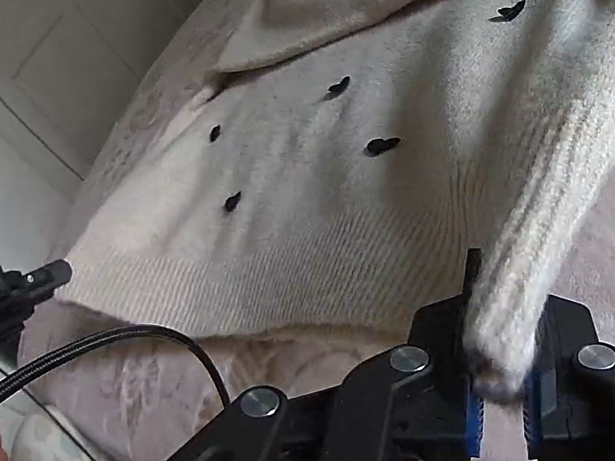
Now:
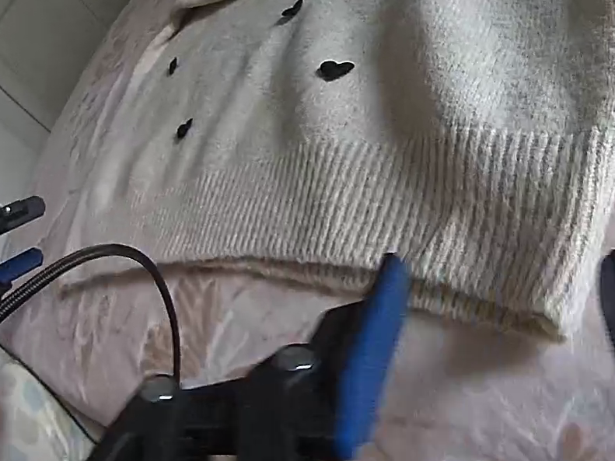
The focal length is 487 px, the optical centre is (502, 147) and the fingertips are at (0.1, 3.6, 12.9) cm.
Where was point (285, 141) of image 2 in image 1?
[331, 217]
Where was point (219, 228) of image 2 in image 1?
[270, 303]
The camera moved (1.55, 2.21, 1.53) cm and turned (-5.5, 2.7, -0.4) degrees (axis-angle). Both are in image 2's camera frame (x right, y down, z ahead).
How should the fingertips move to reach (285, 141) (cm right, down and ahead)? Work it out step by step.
Match in image 1: (331, 217)
Lens distortion: too large to triangulate
Estimated depth ≈ 25.1 cm
Right of the camera ≈ -12.0 cm
Down from the camera ≈ -0.3 cm
From the fingertips = (right, down, depth) - fingertips = (-12.0, -0.3, 25.1) - (0.1, 3.6, 12.9) = (-12.1, -3.9, 12.2) cm
Between the fingers? no
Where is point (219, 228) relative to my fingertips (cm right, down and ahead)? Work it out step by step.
Match in image 1: (270, 303)
Lens distortion: too large to triangulate
Estimated depth ≈ 23.3 cm
Right of the camera ≈ -15.6 cm
Down from the camera ≈ 4.5 cm
From the fingertips = (right, down, depth) - fingertips = (-15.6, 4.5, 23.3) - (0.1, 3.6, 12.9) = (-15.7, 0.9, 10.4) cm
Between the fingers? no
